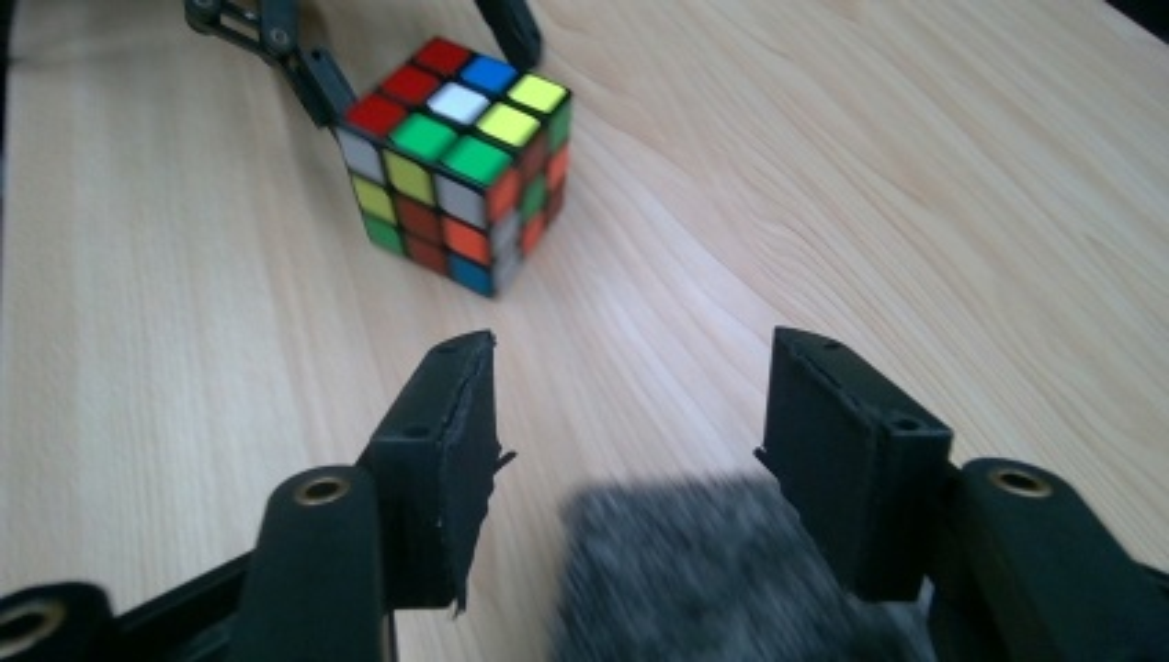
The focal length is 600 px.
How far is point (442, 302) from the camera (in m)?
0.22
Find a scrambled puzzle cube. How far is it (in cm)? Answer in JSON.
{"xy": [453, 139], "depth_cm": 18.3}
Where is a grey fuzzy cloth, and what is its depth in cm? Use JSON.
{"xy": [698, 583], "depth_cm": 14.5}
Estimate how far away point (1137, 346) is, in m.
0.24
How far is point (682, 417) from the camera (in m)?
0.20
